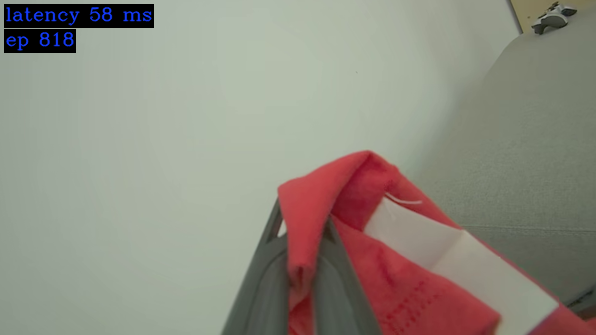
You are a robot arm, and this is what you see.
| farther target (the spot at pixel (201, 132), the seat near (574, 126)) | the spot at pixel (201, 132) |
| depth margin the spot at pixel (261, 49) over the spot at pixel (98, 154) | 18.7 cm |
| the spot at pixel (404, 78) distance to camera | 103.6 cm |
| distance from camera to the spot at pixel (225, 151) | 71.2 cm |
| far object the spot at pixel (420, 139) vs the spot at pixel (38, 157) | the spot at pixel (420, 139) |
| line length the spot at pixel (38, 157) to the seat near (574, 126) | 96.4 cm |
